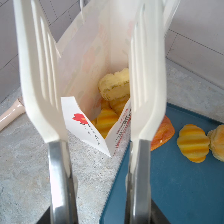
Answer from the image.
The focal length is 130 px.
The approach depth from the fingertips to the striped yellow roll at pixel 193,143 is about 7.3 inches.
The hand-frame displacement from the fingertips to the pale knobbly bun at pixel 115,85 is 1.5 inches right, 0.9 inches up and 9.4 inches forward.
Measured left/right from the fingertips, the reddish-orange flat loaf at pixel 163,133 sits 6.8 inches right.
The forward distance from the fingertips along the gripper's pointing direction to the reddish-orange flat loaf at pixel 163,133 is 8.8 inches.
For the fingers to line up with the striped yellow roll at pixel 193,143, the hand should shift 9.0 inches right.
